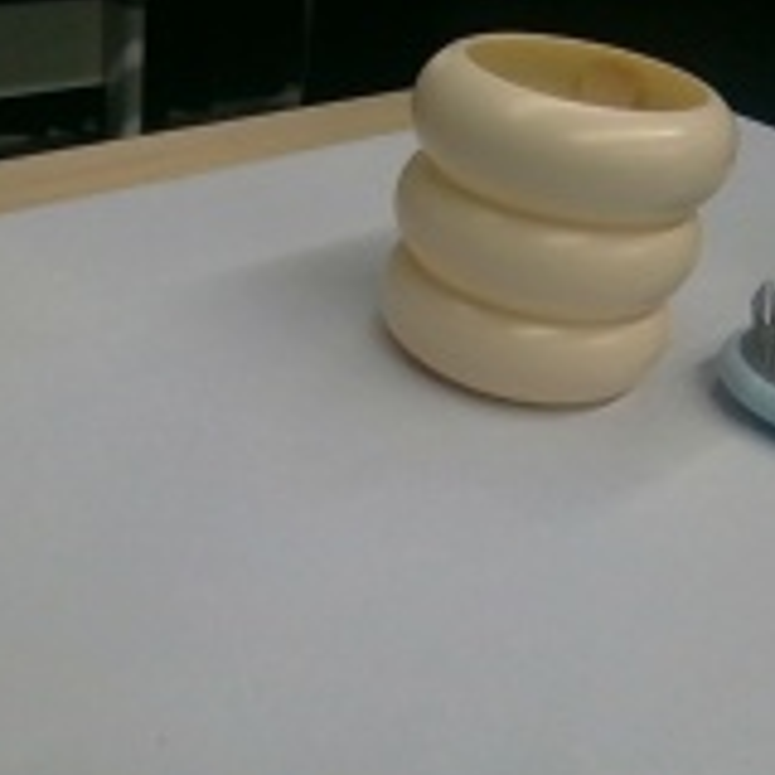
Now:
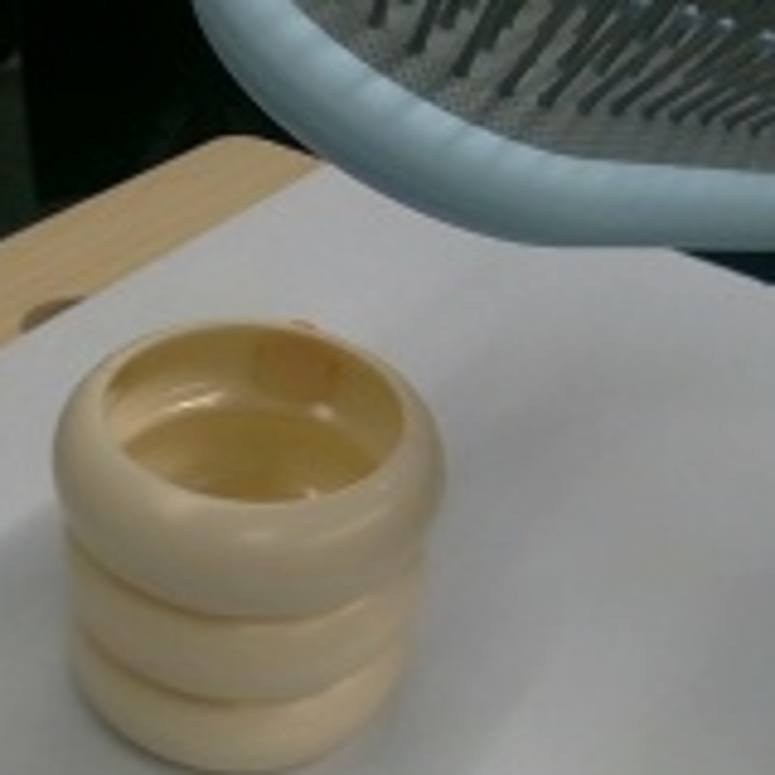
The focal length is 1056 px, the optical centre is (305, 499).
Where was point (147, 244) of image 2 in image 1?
hidden
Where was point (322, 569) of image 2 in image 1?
[622, 172]
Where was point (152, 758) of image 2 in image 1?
[429, 384]
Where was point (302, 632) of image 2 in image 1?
[591, 244]
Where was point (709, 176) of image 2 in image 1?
moved
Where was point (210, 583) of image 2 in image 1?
[529, 171]
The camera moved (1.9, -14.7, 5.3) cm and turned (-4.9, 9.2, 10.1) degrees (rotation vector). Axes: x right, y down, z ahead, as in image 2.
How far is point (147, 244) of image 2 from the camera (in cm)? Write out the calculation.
In image 1: hidden, so can't triangulate
Depth: about 57.0 cm
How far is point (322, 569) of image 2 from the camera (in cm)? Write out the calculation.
In image 1: (622, 172)
Lens distortion: small
Without the rotation = (622, 172) rotated by (4.9, -9.2, -10.1) degrees = (383, 46)
Shift in y = 46 - 569 = -523 px
Pixels from centre = 46 - 499 = -453 px
Depth = (focal length * move down - pixels from centre * move ahead) / shift = (1056 * (-14.7) - (-453) * 5.3) / (-523) = (-15523.2 - (-2400.9)) / (-523) = -13122.3 / (-523) = 25.1 cm
